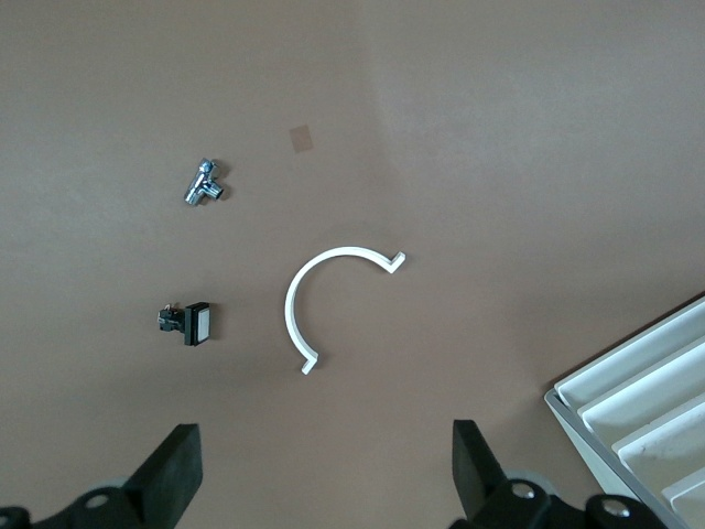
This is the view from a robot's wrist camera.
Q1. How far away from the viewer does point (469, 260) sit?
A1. 546 millimetres

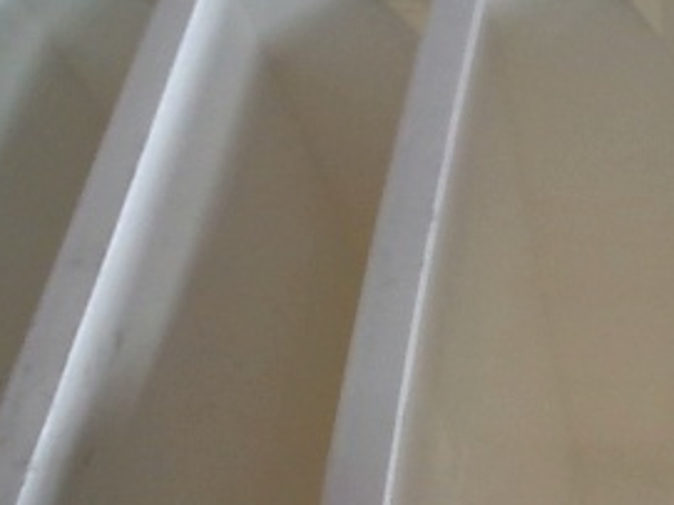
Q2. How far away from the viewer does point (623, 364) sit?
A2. 209 millimetres

